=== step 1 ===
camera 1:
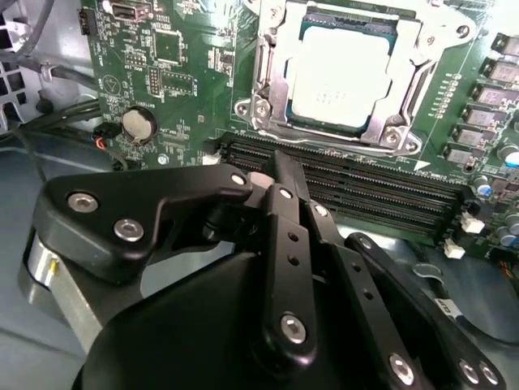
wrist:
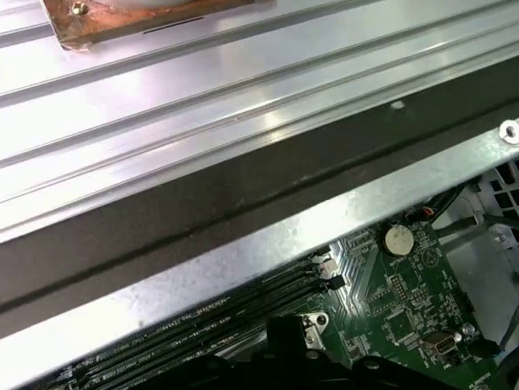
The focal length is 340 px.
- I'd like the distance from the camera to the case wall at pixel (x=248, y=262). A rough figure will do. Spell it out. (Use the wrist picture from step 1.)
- Five centimetres
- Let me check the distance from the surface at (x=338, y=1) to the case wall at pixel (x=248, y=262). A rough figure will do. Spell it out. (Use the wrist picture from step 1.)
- Twenty-eight centimetres
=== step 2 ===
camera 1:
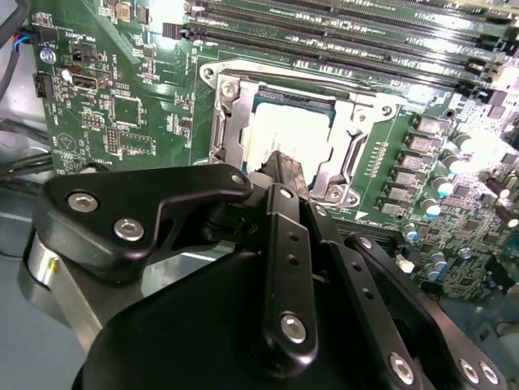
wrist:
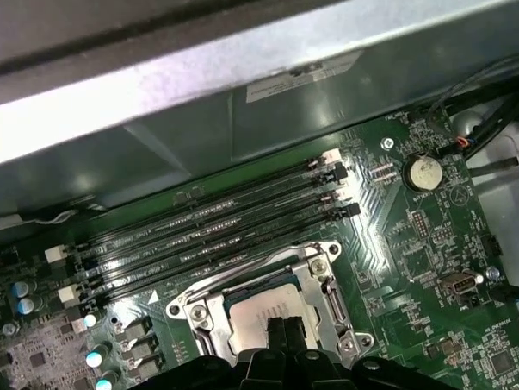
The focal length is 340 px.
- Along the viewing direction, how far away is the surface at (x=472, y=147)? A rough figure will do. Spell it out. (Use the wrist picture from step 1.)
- Six centimetres
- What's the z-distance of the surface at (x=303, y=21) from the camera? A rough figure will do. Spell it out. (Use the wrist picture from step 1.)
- Twenty-seven centimetres
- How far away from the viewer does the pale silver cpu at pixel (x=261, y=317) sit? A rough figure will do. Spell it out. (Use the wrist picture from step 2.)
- Eighteen centimetres
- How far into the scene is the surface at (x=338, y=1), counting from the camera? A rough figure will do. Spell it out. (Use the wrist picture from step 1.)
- Twenty-seven centimetres
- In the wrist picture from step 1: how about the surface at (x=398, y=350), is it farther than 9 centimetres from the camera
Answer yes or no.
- Yes
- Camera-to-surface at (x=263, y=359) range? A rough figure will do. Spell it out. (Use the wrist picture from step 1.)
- Ten centimetres
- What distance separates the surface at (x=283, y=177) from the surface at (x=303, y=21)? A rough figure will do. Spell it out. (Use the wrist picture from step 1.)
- Twenty-five centimetres
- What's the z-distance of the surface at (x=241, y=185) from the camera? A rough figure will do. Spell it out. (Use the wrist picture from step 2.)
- Nineteen centimetres
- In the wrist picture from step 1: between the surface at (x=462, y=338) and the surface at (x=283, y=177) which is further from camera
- The surface at (x=462, y=338)
